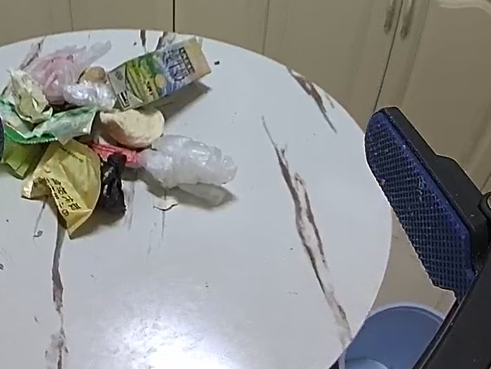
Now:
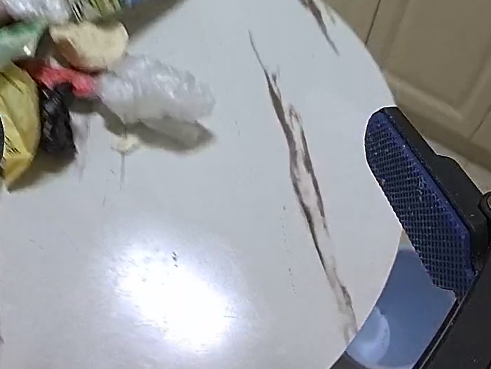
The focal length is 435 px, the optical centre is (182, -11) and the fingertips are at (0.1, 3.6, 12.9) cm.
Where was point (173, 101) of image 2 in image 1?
[205, 169]
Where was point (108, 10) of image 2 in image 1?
[149, 98]
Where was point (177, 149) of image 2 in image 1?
[206, 206]
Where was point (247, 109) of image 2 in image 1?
[261, 176]
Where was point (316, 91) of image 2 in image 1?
[317, 161]
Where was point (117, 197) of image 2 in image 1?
[159, 243]
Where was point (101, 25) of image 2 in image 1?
[142, 111]
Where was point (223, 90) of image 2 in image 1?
[241, 162]
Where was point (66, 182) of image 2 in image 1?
[118, 231]
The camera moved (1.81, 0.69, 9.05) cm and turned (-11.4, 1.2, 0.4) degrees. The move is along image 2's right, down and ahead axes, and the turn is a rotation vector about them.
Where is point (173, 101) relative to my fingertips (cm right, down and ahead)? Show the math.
Same point in image 1: (205, 169)
Lens distortion: too large to triangulate
Estimated depth ≈ 28.4 cm
Right of the camera ≈ -0.6 cm
Down from the camera ≈ 7.5 cm
Offset = (right, down, depth) - fingertips = (-0.6, 7.5, 28.4) - (0.1, 3.6, 12.9) = (-0.7, 3.9, 15.5) cm
Would the fingertips close on that exact spot? no
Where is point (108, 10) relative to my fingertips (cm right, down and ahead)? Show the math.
Same point in image 1: (149, 98)
Lens distortion: small
With the camera's turn undone = (149, 98) rotated by (11.4, -1.2, -0.4) degrees = (141, 10)
Disparity in x = 141 - 108 = 33 px
Pixels from centre = 141 - 182 = -41 px
Depth = (focal length · move right - pixels from centre · move ahead) / disparity = (435 · 1.81 - (-41) · 9.05) / 33 = (787.35 - (-371.05)) / 33 = 1158.4 / 33 = 35.1 cm
Right of the camera = (x - centre x) · depth / focal length = (108 - 182) · 35.1 / 435 = -6.0 cm
Down from the camera = (y - centre y) · depth / focal length = (10 - (-11)) · 35.1 / 435 = 1.7 cm
Offset = (right, down, depth) - fingertips = (-6.0, 1.7, 35.1) - (0.1, 3.6, 12.9) = (-6.1, -1.9, 22.2) cm
Would the fingertips close on that exact spot? no
